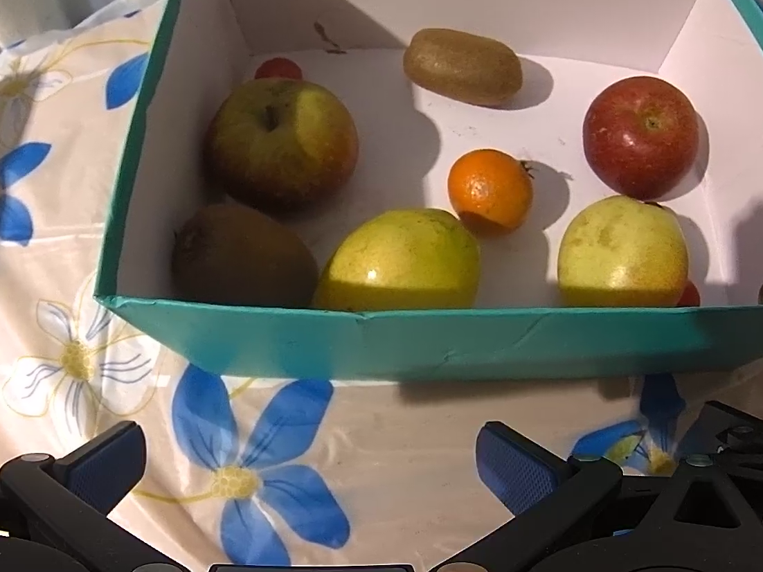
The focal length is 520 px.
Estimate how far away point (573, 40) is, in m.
0.257
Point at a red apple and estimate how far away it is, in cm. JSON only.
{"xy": [640, 126], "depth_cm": 20.3}
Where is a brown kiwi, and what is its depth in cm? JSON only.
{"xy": [232, 254], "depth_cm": 18.9}
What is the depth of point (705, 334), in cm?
14.2
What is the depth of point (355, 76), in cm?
28.4
